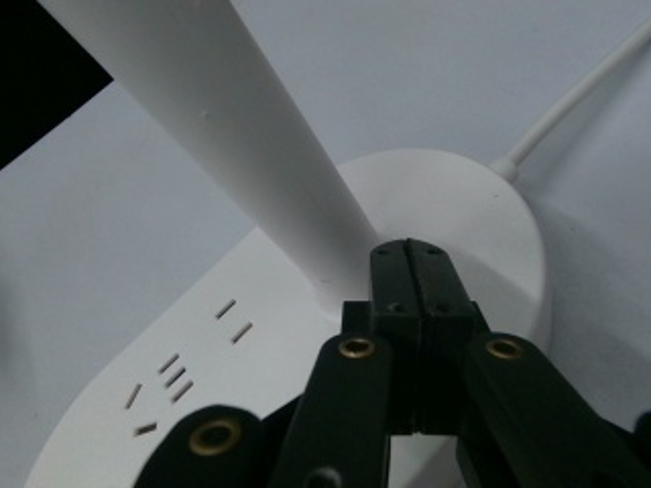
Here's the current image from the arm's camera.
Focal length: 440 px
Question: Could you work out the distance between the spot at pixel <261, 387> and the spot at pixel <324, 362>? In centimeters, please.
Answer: 6.2 cm

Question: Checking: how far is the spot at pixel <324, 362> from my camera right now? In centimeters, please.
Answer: 6.7 cm

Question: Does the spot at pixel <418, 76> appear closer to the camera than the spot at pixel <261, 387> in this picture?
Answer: no

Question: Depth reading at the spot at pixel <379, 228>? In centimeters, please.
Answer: 13.3 cm

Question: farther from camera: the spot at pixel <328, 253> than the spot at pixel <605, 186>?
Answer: no

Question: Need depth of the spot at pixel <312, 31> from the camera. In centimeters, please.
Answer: 28.8 cm

